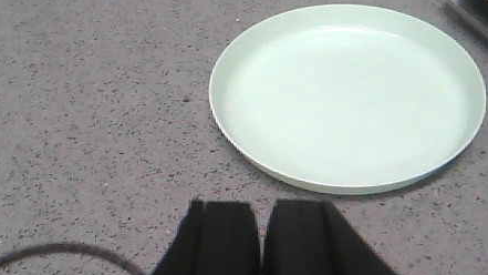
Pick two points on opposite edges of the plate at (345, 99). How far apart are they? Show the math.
Actual span ~ 18.2 cm
Opposite edges: (209, 99), (485, 99)
Span in pixels = 485 - 209 = 276 px
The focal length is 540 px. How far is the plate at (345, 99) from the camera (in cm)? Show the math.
Depth = focal length * actual span / span in pixels = 540 * 18.2 / 276 = 35.6 cm
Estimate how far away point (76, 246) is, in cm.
30.1
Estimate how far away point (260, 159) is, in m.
0.340
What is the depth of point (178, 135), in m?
0.372
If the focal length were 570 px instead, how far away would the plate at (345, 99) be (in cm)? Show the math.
Depth = focal length * actual span / span in pixels = 570 * 18.2 / 276 = 37.6 cm
